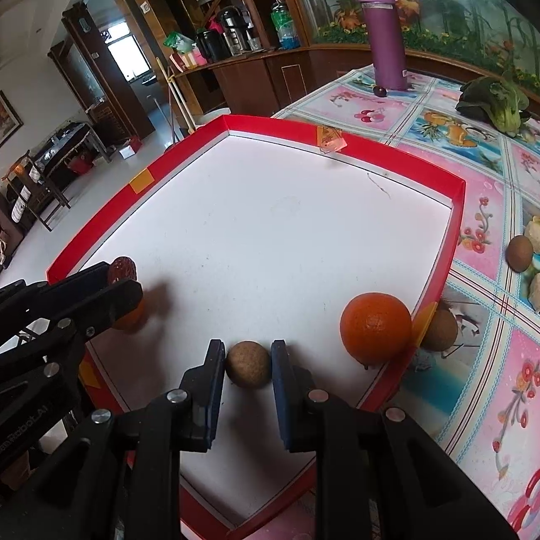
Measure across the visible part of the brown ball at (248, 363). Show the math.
Actual span: about 2.3 cm
Endpoints: (248, 340), (248, 389)
Span in the image = 389 - 340 = 49 px
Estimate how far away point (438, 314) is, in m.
0.10
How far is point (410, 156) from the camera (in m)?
0.15
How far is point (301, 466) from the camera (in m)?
0.09
